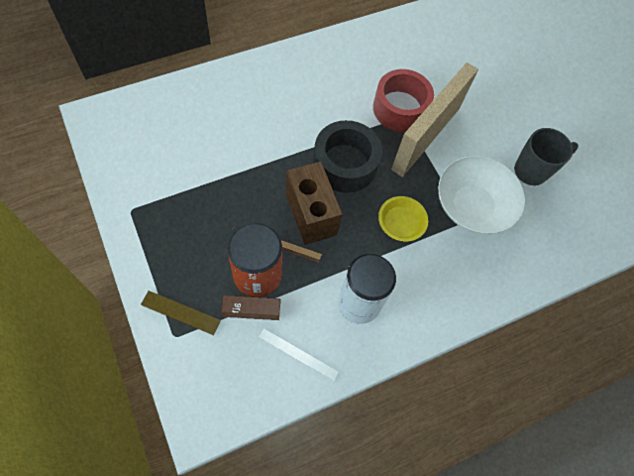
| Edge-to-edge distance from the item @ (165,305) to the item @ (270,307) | 0.006 m |
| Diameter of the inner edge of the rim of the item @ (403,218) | 0.070 m |
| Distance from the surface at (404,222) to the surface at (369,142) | 0.142 m |
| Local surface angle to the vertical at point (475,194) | 90 deg |
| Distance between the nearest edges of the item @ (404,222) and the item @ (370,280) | 0.083 m |
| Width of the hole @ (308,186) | 0.028 m |
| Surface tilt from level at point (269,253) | 0 deg |
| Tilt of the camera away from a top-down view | 24 deg |
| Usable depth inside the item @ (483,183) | 0.035 m |
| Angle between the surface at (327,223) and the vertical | 1 deg |
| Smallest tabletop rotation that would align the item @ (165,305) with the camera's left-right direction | 22 deg |
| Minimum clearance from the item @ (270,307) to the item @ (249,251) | 0.007 m |
